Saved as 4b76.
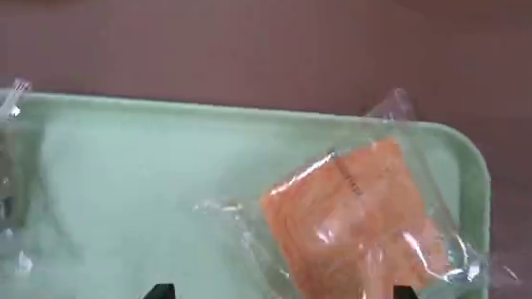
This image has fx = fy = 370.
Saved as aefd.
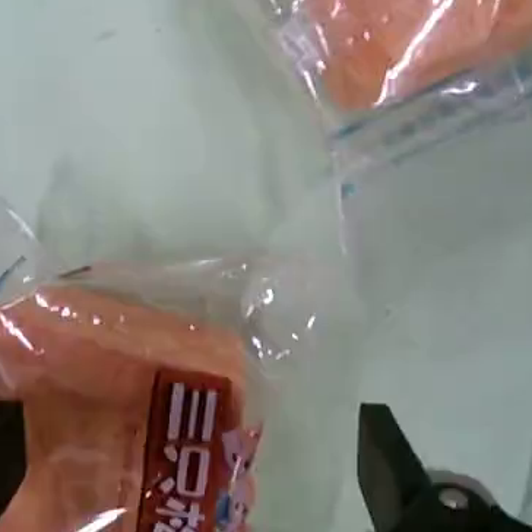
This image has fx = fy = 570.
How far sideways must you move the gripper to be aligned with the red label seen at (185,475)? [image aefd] 0.1 centimeters left
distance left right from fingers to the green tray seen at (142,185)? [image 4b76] 9.0 centimeters left
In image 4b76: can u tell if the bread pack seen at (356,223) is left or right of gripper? right
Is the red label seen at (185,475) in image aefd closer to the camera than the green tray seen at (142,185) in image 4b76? yes
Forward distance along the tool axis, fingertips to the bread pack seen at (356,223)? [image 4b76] 2.2 centimeters
